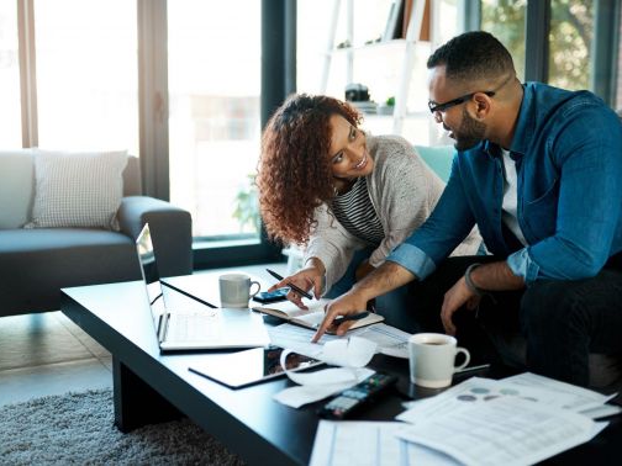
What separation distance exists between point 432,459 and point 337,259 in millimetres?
1301

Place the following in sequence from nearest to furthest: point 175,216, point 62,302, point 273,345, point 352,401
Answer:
1. point 352,401
2. point 273,345
3. point 62,302
4. point 175,216

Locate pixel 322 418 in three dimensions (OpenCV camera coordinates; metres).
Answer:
(0.02, 0.28, 1.16)

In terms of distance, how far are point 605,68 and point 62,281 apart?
2.68m

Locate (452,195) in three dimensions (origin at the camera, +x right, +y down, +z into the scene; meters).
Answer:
(0.36, -0.10, 1.99)

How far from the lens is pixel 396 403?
4.04ft

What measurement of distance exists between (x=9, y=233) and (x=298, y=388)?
220cm

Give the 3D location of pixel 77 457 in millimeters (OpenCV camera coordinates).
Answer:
(-554, 534, 1853)

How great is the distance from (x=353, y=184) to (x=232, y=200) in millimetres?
2471

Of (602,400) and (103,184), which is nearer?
(602,400)

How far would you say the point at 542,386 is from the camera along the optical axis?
49.5 inches

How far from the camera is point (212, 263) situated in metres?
4.53

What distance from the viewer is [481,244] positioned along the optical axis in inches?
90.6

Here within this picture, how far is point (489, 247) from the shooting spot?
6.63ft

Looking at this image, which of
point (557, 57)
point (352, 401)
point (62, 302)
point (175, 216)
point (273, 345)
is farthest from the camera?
point (557, 57)

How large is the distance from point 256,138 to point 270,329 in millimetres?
3127

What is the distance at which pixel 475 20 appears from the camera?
4.12 metres

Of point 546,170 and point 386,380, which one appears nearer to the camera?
point 386,380

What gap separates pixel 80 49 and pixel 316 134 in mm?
2562

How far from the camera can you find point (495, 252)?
6.58 feet

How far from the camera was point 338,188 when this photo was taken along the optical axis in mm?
2288

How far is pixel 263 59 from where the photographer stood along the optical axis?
464 centimetres

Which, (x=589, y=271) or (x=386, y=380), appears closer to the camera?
(x=386, y=380)
